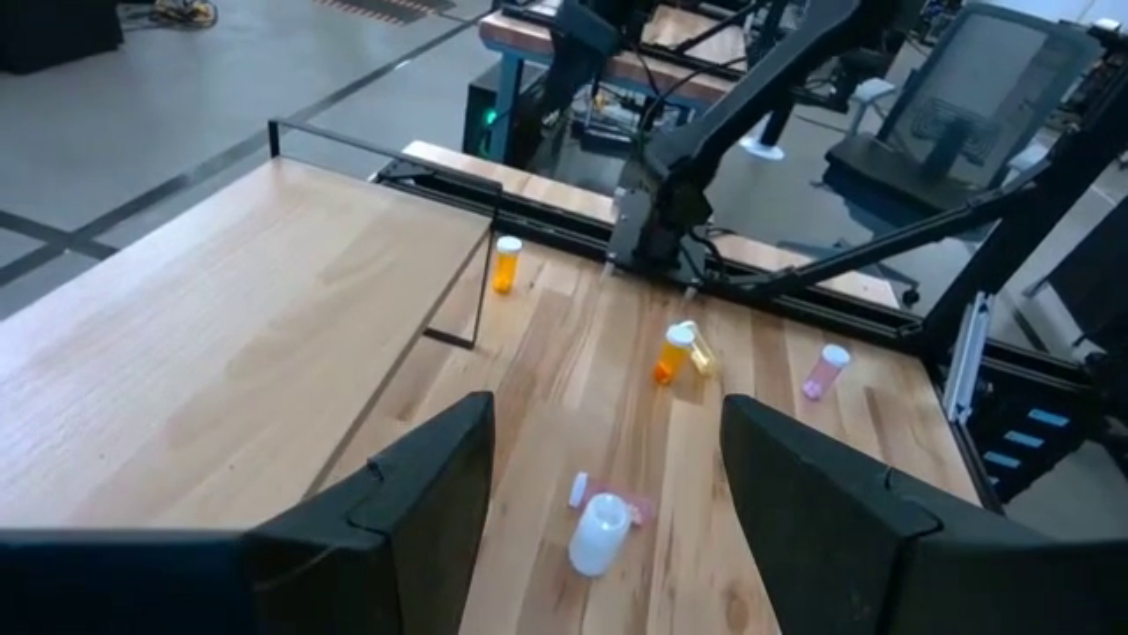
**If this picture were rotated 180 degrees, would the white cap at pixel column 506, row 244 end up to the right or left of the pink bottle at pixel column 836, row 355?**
right

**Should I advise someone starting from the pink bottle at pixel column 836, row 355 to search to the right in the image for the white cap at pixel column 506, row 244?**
no

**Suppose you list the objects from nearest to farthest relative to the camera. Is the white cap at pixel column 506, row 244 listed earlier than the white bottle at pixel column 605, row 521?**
no

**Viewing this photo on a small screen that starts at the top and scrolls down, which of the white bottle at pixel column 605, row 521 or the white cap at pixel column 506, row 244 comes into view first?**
the white cap

